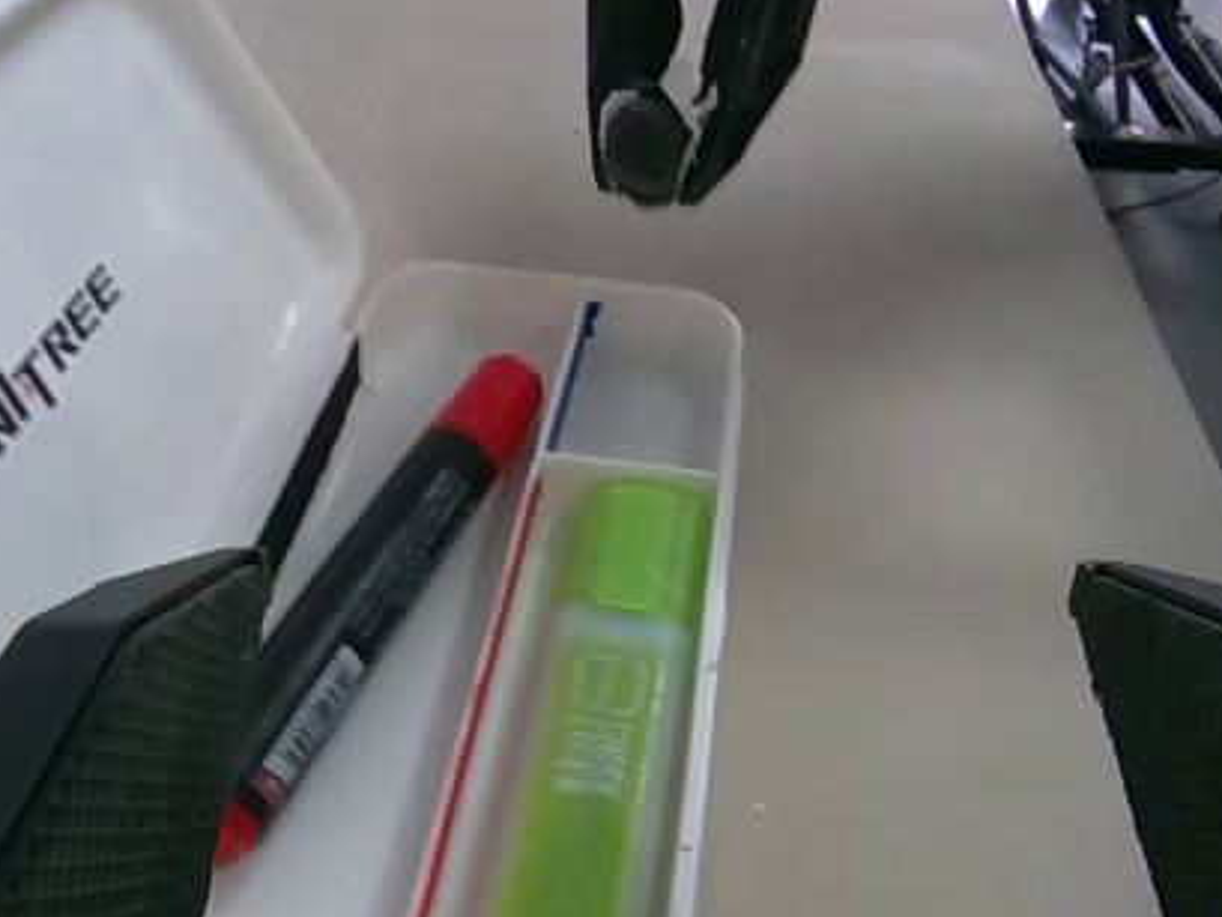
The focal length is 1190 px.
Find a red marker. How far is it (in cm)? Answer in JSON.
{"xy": [389, 589], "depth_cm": 21.5}
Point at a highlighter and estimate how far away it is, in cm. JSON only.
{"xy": [584, 772], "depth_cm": 19.7}
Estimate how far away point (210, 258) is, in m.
0.231
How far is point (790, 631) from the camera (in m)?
0.222
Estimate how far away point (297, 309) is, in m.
0.256
